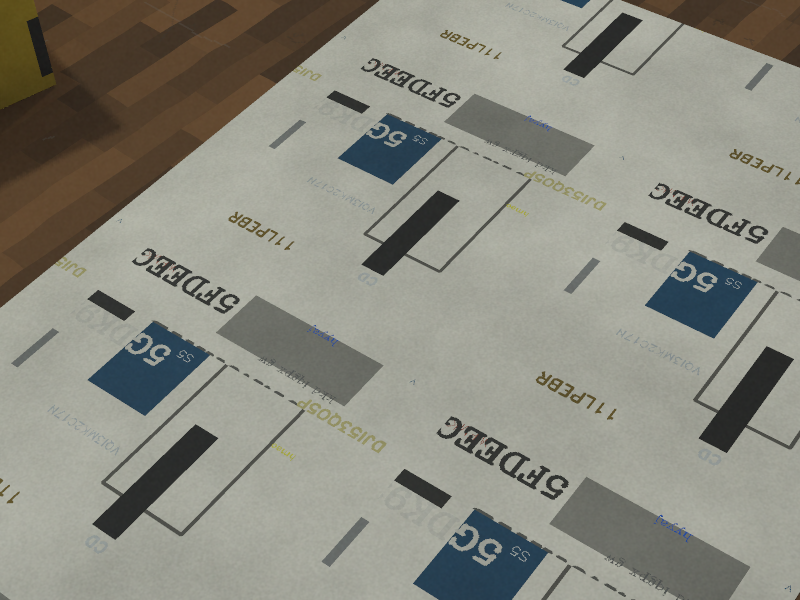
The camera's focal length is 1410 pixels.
Looking at this photo, is the point at (x=591, y=382) or the point at (x=641, y=140) farther from where the picture was taken? point at (x=641, y=140)
Looking at this photo, is the point at (x=625, y=68) or the point at (x=526, y=361) farther from where the picture was taken? point at (x=625, y=68)
Need depth of the point at (x=556, y=98) from the camera. I need it in mm. Digits only. 427
What is the Euclidean distance between the point at (x=450, y=82) and the point at (x=556, y=98) in mm? Digits only. 33
